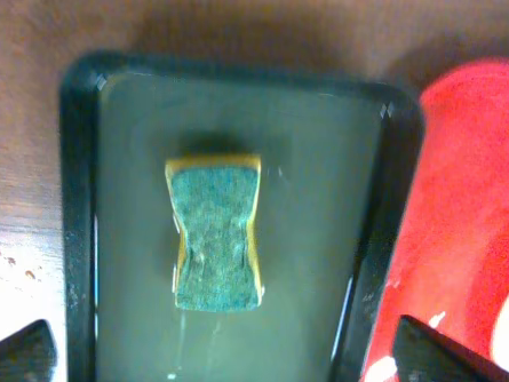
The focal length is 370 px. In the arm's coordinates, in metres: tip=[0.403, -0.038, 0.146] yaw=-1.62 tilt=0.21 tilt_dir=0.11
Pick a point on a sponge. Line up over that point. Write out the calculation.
Sponge: at (214, 182)
Spot straight below the gripper: (232, 212)
Error right in the image ≈ -0.011 m
Error up in the image ≈ 0.017 m
Image right, in the arm's axes = (cos(yaw), sin(yaw)) = (cos(-1.62), sin(-1.62)) = (-0.049, -0.999)
Image up, in the arm's axes = (-sin(yaw), cos(yaw)) = (0.999, -0.049)
Move = error right × image right + error up × image up = -0.011 × (-0.049, -0.999) + 0.017 × (0.999, -0.049) = (0.018, 0.010) m
Target = tip + move = (0.403, -0.038) + (0.018, 0.010) = (0.421, -0.028) m
Distance to move = √(0.018² + 0.010²) = 0.021 m
Already lined up (within 0.02 m)? 0.021 ≥ 0.02, so no
